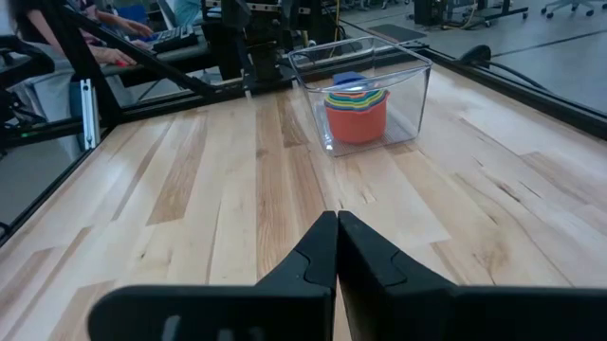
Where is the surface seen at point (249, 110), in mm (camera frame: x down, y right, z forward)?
(-124, -120, 615)

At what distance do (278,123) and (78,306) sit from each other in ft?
1.21

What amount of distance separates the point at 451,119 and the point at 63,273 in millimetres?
511

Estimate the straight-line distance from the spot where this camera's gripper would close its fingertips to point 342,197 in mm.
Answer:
229

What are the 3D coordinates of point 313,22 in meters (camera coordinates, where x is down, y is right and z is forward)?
(-0.277, 0.006, 0.564)

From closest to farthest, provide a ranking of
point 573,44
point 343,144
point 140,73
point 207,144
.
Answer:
point 343,144
point 207,144
point 140,73
point 573,44

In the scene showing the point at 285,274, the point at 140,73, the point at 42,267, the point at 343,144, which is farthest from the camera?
the point at 140,73

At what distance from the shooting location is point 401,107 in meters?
0.39

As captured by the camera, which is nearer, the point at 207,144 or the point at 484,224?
the point at 484,224

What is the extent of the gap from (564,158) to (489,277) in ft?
0.68

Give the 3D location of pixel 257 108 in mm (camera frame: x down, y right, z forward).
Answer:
(-129, -105, 620)

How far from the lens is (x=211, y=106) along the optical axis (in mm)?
675

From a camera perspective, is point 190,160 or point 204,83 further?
point 204,83

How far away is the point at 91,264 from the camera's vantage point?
299 mm

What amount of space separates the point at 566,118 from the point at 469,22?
170.92 inches

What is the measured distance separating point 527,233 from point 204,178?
0.36 m

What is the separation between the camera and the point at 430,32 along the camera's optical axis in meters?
4.04

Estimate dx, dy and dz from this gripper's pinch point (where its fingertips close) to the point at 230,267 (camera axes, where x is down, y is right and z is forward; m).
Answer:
(0.066, -0.080, 0.163)

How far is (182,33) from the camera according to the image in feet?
4.08

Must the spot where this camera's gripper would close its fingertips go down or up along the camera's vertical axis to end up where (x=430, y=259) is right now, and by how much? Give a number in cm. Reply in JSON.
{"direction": "down", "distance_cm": 5.2}

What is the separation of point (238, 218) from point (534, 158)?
0.34 metres

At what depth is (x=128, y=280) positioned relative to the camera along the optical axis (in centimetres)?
27.5

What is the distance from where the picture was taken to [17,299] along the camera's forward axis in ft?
0.90

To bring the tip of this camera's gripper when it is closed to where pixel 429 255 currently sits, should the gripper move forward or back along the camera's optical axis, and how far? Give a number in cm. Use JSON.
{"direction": "forward", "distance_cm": 14.6}

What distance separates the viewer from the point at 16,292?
282 mm

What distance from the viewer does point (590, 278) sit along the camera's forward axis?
217 mm

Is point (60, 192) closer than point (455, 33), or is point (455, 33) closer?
point (60, 192)
